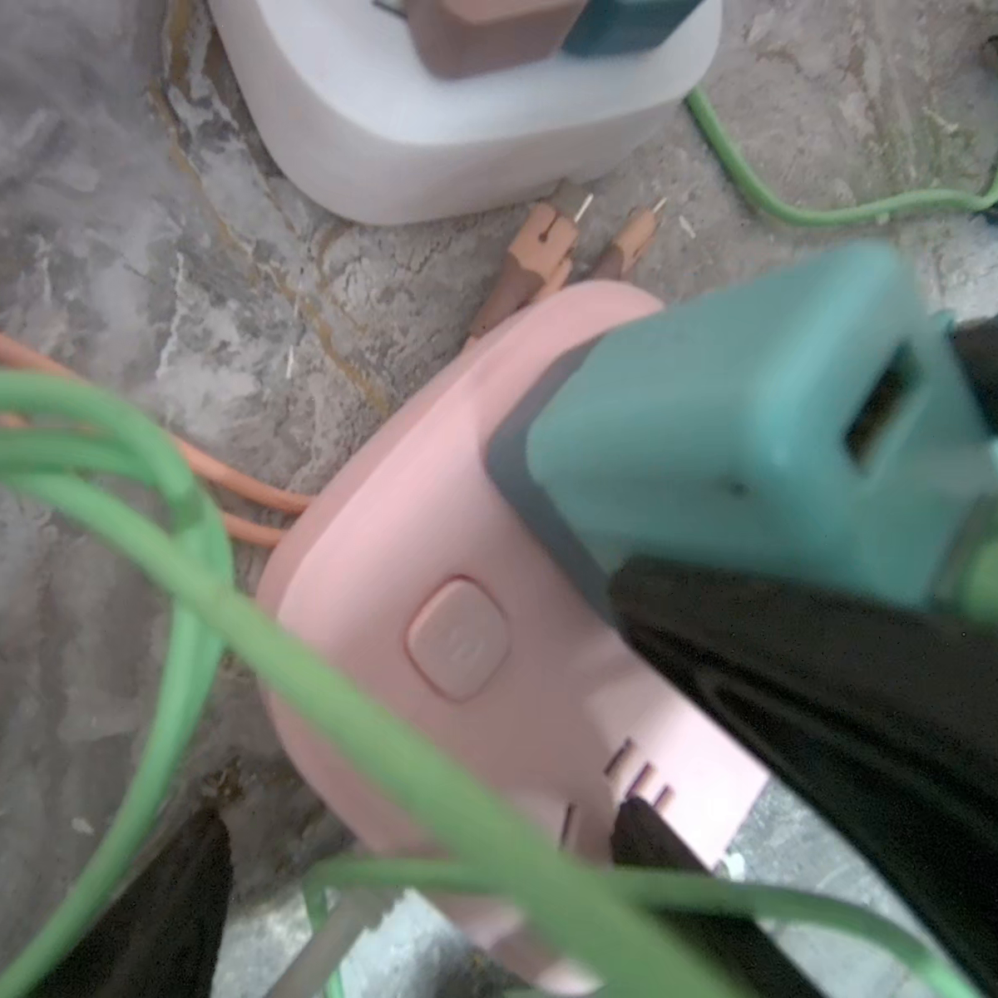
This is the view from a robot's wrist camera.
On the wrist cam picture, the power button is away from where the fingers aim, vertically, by three centimetres up.
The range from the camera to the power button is nine centimetres.
